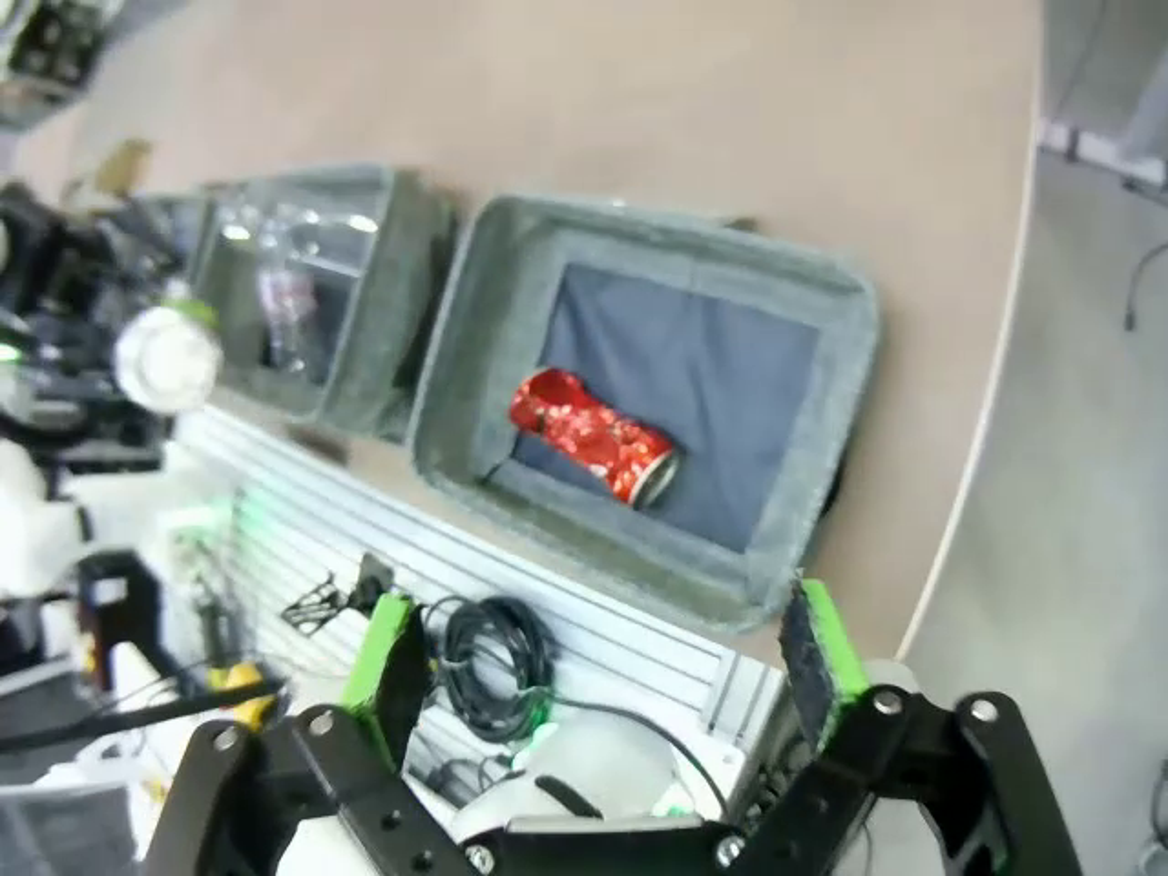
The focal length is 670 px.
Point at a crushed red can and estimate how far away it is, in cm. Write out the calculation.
Position in the image: (630, 455)
Edge pixels: (520, 385), (667, 484)
Apparent size = √((667 - 520)² + (484 - 385)²) = 177 px
Actual size ≈ 12.4 cm
Distance from the camera = focal length · actual size / apparent size = 670 · 12.4 / 177 = 46.9 cm
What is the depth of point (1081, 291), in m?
1.04
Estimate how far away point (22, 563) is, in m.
0.68
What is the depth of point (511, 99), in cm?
53.3
